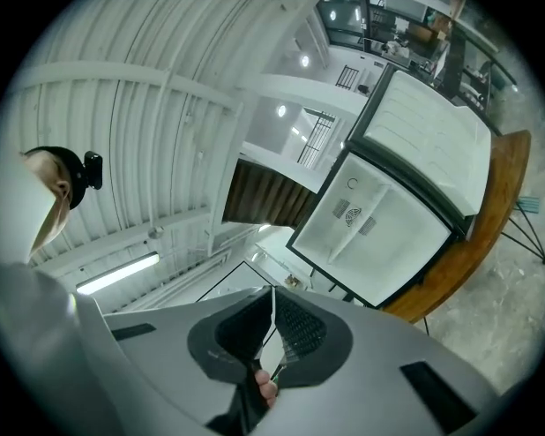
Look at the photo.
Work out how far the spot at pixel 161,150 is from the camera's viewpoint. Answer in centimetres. 115.5
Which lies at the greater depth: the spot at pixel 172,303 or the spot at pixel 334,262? spot at pixel 172,303
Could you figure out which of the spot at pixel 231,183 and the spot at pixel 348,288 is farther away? spot at pixel 231,183
